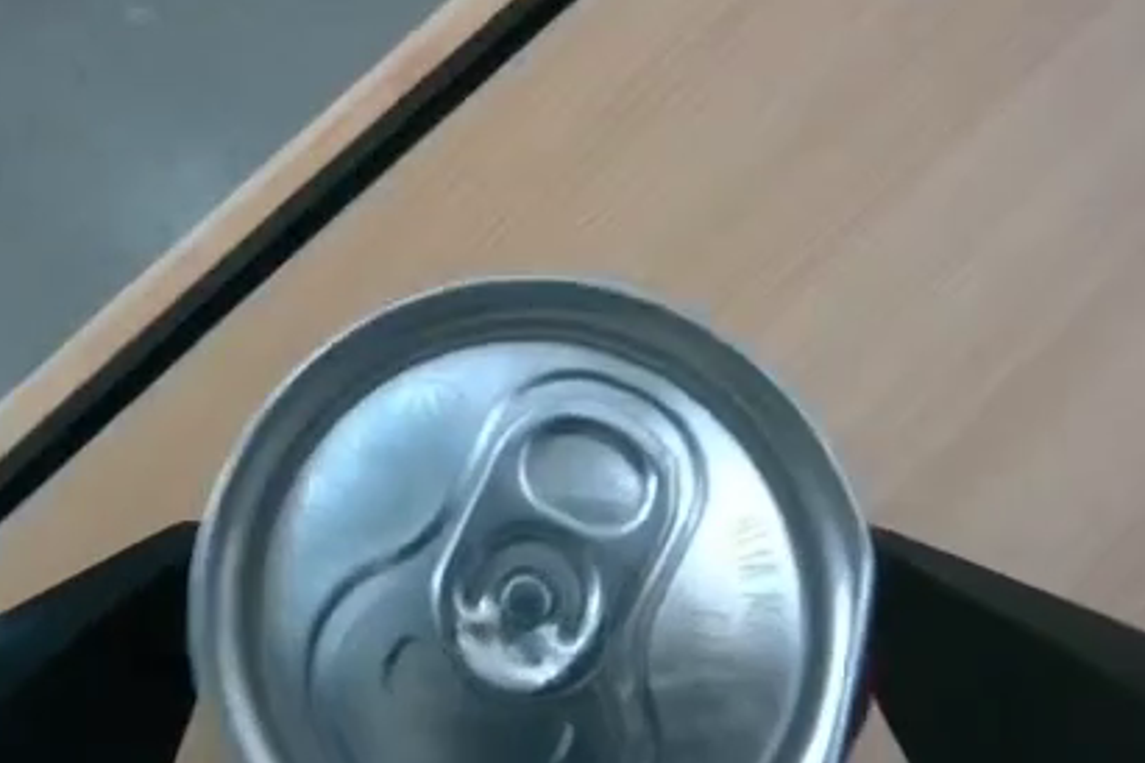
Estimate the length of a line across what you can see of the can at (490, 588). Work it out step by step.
Actual size ~ 6.4 cm
Edge pixels: (190, 588), (870, 588)
Size in the image = 870 - 190 = 680 px
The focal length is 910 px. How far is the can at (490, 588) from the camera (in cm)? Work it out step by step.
Distance = focal length * actual size / size in the image = 910 * 6.4 / 680 = 8.6 cm
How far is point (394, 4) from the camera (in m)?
1.188
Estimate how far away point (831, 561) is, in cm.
8.5
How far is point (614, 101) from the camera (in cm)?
20.9
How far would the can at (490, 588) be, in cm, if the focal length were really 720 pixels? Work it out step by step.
Distance = focal length * actual size / size in the image = 720 * 6.4 / 680 = 6.8 cm
